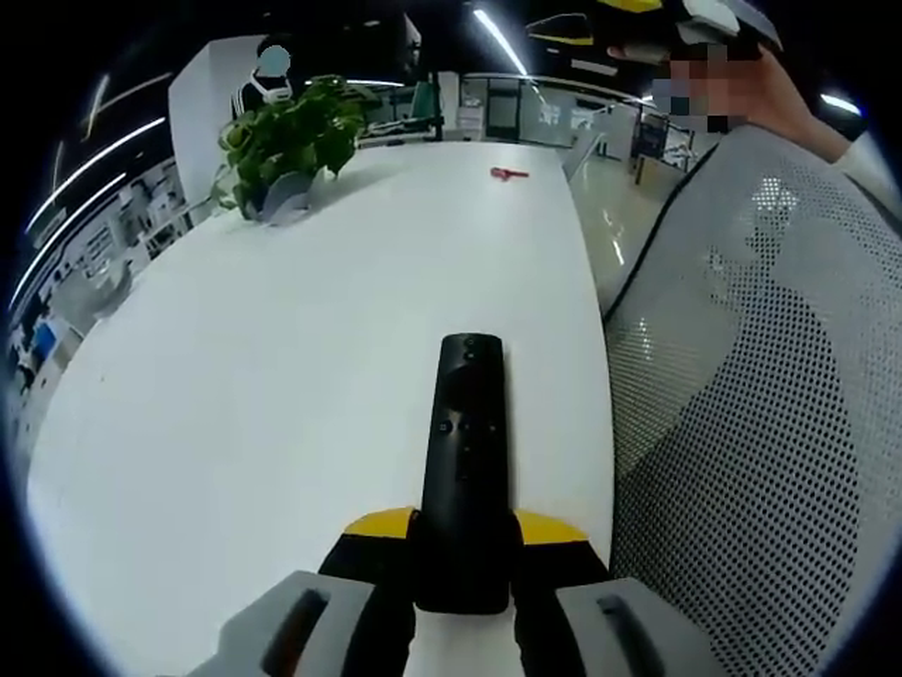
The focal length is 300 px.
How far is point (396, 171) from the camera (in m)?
0.618
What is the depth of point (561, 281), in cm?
25.6
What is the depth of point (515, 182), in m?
0.510
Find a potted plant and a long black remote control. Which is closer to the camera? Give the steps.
Potted plant: at (276, 147), depth ≈ 36.4 cm
Long black remote control: at (461, 525), depth ≈ 10.0 cm
Depths: 10.0 < 36.4
Closer to the camera: long black remote control
